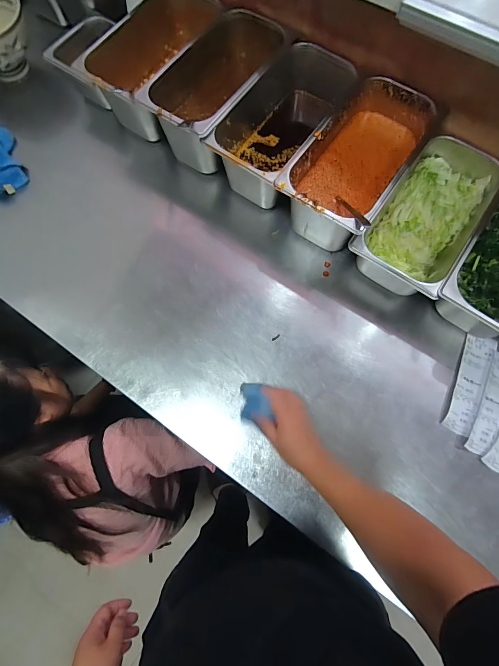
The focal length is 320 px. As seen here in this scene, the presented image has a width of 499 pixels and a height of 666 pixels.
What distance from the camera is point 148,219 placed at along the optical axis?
792 millimetres

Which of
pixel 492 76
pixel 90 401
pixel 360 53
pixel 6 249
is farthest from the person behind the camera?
pixel 90 401

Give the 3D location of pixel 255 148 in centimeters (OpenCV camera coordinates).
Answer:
(1.2, -38.3, 67.2)

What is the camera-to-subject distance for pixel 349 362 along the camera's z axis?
2.006ft

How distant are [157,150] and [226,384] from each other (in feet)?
1.917

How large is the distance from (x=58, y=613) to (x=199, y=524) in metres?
0.722

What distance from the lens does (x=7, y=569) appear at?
122.3cm

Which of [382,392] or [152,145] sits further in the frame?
[152,145]

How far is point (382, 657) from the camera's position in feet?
1.098

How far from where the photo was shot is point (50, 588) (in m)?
1.223

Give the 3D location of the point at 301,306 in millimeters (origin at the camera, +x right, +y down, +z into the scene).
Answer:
(102, -51, 629)

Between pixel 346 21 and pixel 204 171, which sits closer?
pixel 346 21

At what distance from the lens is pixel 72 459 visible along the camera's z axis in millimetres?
643

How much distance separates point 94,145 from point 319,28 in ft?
1.896

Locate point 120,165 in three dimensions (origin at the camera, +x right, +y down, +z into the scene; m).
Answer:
(-0.323, -0.419, 0.815)

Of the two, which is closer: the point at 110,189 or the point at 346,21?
the point at 346,21

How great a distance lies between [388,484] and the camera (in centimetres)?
55.5

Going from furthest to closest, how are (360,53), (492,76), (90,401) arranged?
(90,401) → (360,53) → (492,76)

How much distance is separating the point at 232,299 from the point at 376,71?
49.2cm

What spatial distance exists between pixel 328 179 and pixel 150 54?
0.534 m

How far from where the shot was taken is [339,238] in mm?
628

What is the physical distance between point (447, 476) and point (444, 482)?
0.011 meters

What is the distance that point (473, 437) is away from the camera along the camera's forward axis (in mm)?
562
